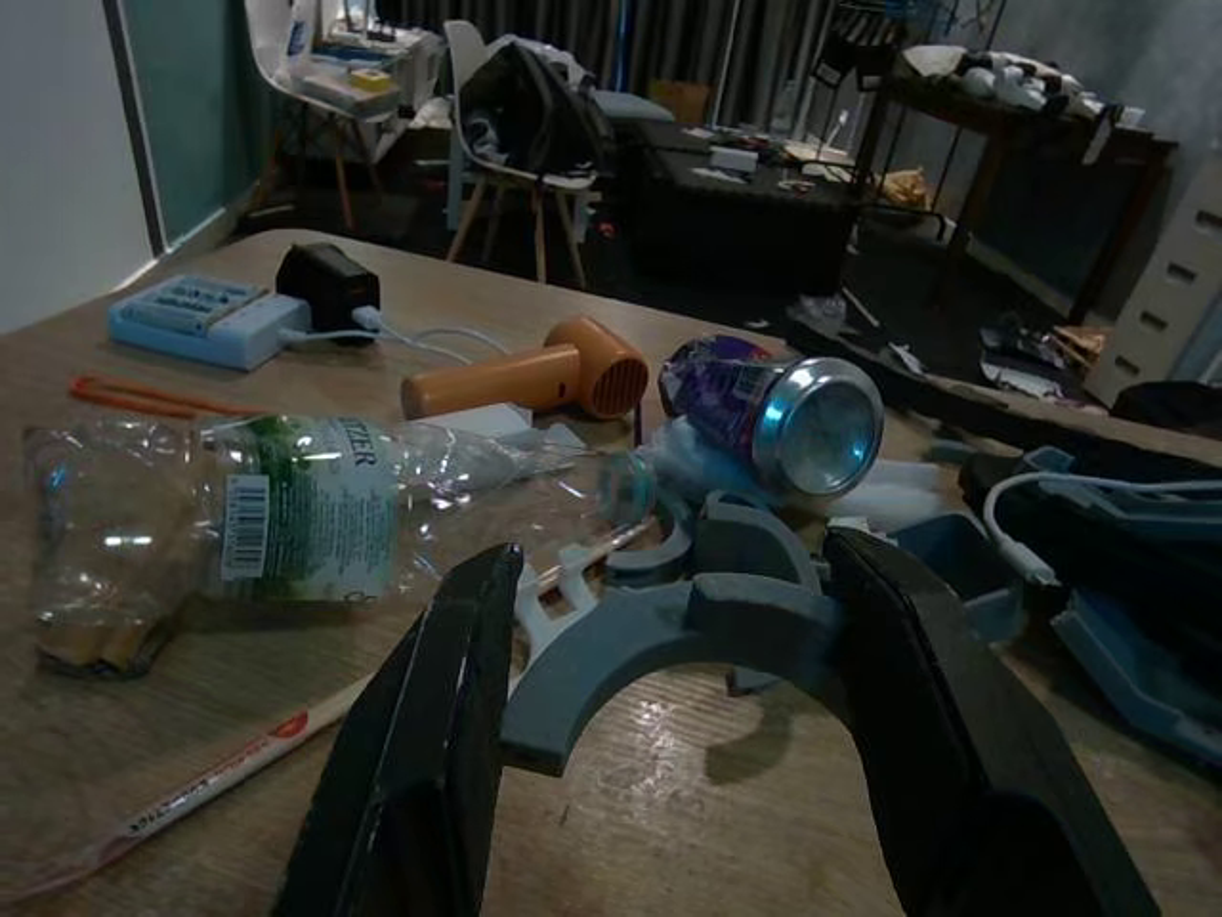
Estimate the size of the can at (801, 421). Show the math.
True size ≈ 10.0 cm
Edge pixels: (662, 393), (881, 438)
Size in pixels = √((881 − 662)² + (438 − 393)²) = 224 px
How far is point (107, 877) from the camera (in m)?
0.190
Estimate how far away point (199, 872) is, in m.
0.193
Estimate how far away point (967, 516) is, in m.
0.302
